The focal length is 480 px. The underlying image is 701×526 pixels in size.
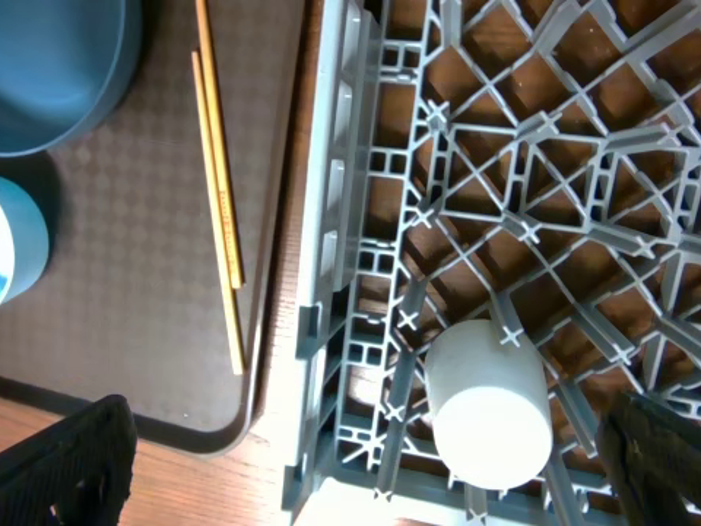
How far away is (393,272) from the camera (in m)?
0.325

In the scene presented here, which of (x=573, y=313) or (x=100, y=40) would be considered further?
(x=100, y=40)

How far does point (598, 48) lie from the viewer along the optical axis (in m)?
0.284

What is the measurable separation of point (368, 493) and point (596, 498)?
163mm

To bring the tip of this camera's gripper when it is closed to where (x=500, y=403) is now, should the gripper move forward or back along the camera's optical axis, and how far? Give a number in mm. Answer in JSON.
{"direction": "forward", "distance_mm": 137}

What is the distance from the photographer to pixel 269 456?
384mm

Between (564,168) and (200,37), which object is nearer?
(564,168)

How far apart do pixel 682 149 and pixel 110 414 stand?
0.313 meters

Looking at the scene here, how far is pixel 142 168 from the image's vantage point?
362 mm

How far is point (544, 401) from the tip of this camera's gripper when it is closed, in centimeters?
18.0

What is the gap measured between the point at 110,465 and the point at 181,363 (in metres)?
0.311

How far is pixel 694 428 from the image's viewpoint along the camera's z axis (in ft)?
0.232

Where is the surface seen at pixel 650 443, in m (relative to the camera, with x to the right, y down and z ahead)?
(0.048, 0.029, 0.075)

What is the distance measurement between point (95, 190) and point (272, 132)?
0.154 meters

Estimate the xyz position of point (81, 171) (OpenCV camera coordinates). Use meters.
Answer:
(-0.212, -0.072, 0.374)

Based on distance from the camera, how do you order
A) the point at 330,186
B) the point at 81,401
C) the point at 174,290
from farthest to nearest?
1. the point at 81,401
2. the point at 174,290
3. the point at 330,186

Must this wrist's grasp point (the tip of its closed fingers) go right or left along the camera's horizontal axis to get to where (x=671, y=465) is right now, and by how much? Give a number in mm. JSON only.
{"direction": "right", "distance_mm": 47}

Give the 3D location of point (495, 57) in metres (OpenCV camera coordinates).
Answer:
(0.092, -0.130, 0.296)

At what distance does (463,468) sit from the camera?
0.242m

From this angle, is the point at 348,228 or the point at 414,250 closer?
the point at 348,228

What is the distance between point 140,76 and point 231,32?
3.06 inches

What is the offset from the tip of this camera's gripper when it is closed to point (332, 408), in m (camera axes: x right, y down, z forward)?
(-0.015, 0.073, 0.255)

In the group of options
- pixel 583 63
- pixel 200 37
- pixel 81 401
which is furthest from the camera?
pixel 81 401

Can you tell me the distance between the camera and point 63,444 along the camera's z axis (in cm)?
7.7

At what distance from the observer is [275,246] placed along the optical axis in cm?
35.0

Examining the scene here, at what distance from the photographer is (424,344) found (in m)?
0.336

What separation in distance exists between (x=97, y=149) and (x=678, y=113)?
39.9 cm
